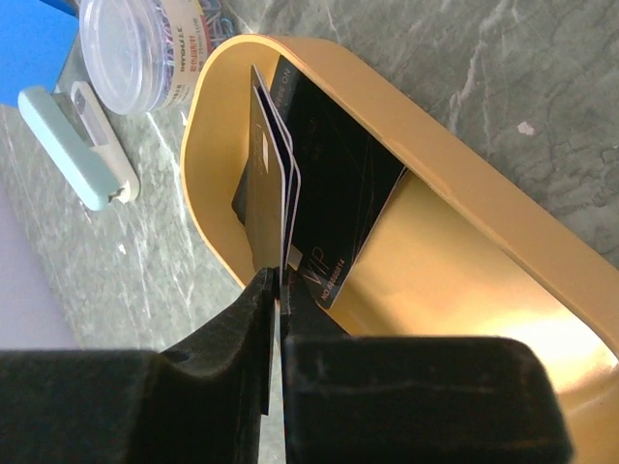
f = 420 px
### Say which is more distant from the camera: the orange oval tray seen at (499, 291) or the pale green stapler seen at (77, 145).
The pale green stapler.

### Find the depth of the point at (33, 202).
Roughly 0.543m.

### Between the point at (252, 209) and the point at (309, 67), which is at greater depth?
The point at (252, 209).

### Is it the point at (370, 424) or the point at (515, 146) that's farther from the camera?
The point at (515, 146).

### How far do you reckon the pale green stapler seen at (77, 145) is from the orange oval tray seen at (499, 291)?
Roughly 0.296m.

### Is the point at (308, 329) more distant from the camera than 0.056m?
Yes.

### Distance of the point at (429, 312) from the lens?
Roughly 0.176m.

